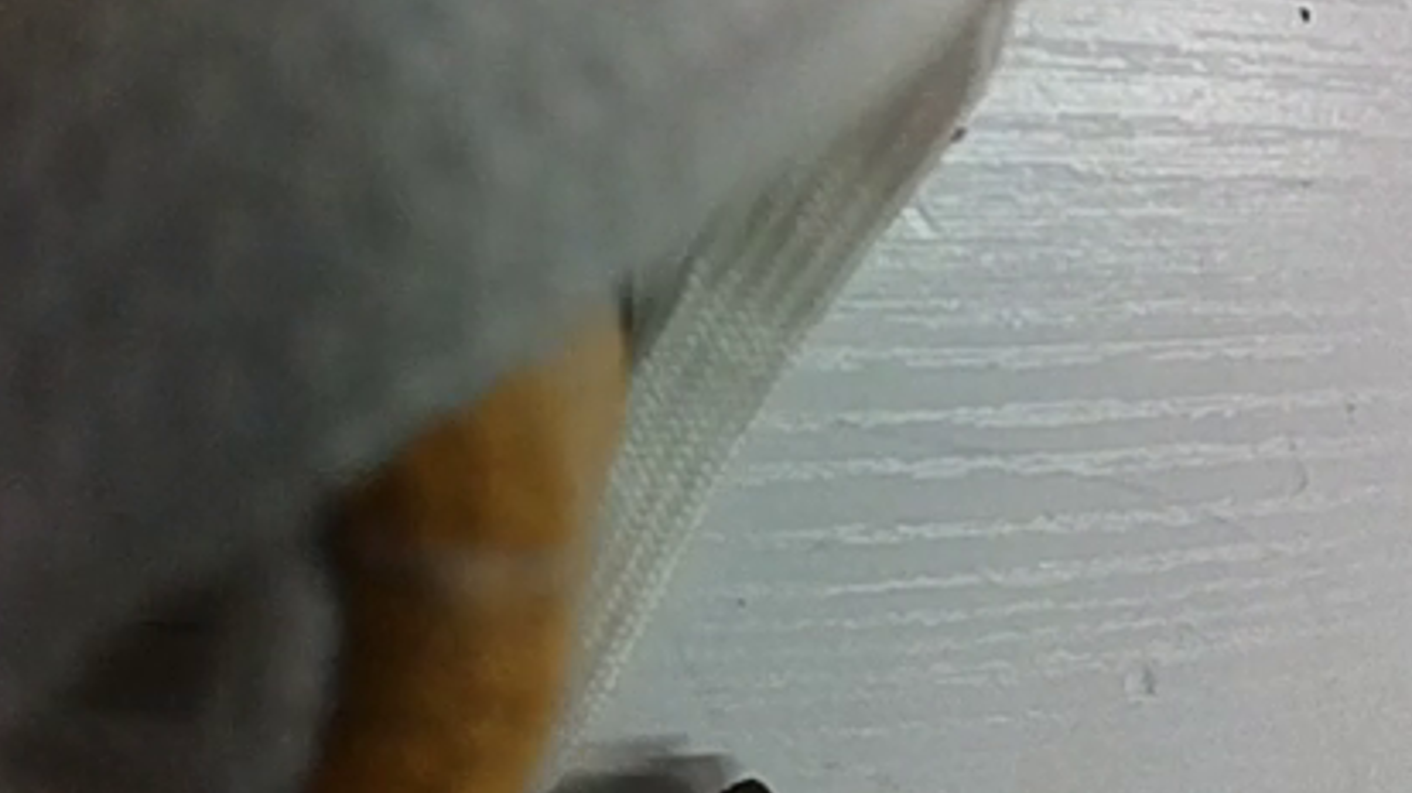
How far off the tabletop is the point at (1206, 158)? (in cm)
0.0

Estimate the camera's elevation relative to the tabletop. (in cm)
8.9

